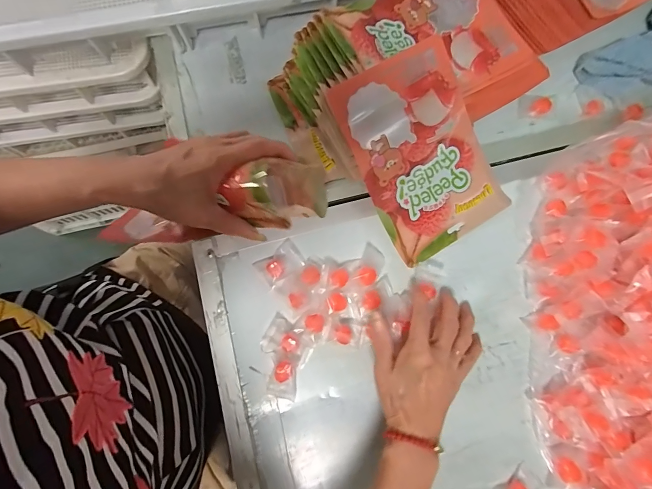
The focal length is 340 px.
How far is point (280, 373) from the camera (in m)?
0.361
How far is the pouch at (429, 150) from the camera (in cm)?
38.3
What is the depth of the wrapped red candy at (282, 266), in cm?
39.3
